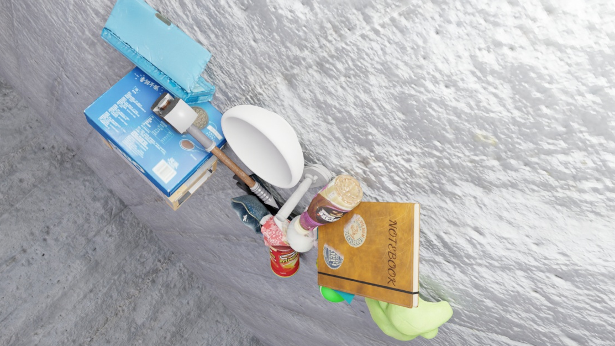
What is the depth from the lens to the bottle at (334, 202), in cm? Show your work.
Opposite edges: (299, 226), (358, 182)
Actual span across the line of sight ≈ 13.2 cm
Span in pixels = √((358 - 299)² + (226 - 182)²) = 74 px
Focal length ≈ 510 px
Distance = focal length × actual span / span in pixels = 510 × 13.2 / 74 = 91.0 cm
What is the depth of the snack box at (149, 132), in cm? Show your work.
Opposite edges: (116, 82), (203, 164)
Actual span across the line of sight ≈ 24.4 cm
Span in pixels = √((203 - 116)² + (164 - 82)²) = 120 px
Distance = focal length × actual span / span in pixels = 510 × 24.4 / 120 = 103.7 cm
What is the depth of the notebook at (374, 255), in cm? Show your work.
Opposite edges: (367, 201), (367, 298)
Actual span across the line of sight ≈ 16.7 cm
Span in pixels = 298 - 201 = 97 px
Distance = focal length × actual span / span in pixels = 510 × 16.7 / 97 = 87.8 cm
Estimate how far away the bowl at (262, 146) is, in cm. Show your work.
Opposite edges: (227, 110), (299, 182)
Actual span across the line of sight ≈ 18.0 cm
Span in pixels = √((299 - 227)² + (182 - 110)²) = 102 px
Distance = focal length × actual span / span in pixels = 510 × 18.0 / 102 = 90.0 cm
